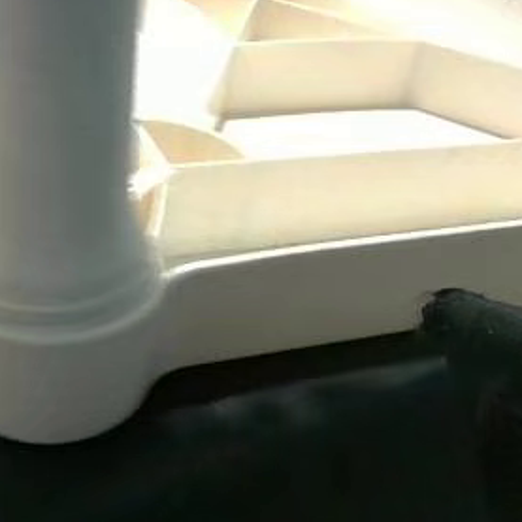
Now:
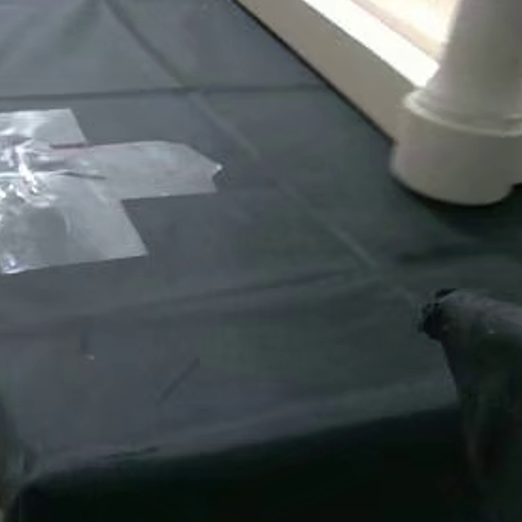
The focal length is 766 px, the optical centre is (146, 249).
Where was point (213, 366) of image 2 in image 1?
out of view
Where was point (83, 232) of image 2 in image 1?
out of view
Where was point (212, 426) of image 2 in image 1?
out of view
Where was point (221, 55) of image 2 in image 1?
out of view
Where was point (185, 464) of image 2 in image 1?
out of view
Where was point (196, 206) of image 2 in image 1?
out of view
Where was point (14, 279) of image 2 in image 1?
out of view
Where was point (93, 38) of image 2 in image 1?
out of view
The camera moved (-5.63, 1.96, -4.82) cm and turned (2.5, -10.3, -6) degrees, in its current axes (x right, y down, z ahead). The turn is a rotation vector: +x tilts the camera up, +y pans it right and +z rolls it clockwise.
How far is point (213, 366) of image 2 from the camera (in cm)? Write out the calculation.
Same point in image 1: out of view, so can't triangulate
Estimated depth ≈ 23.5 cm
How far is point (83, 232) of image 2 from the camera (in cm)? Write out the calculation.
Same point in image 1: out of view, so can't triangulate
Estimated depth ≈ 30.0 cm
